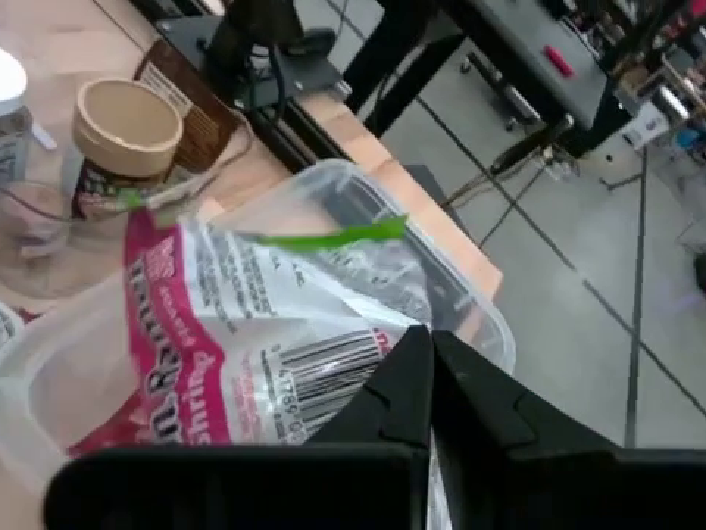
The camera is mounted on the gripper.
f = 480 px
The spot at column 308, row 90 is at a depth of 58.4 centimetres.
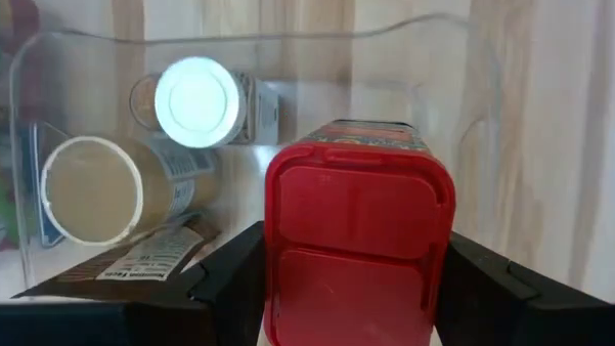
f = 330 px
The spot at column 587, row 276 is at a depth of 25.8 centimetres.
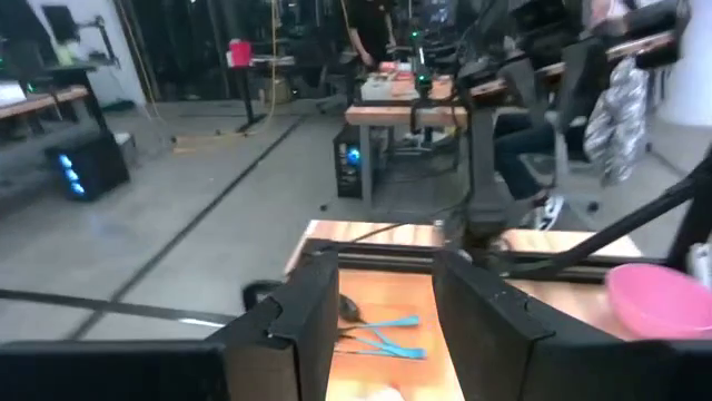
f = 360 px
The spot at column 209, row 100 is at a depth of 529.5 centimetres.
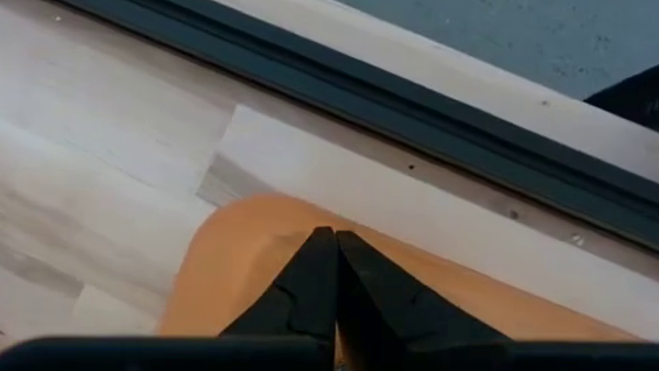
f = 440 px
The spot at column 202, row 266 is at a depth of 16.5 centimetres.
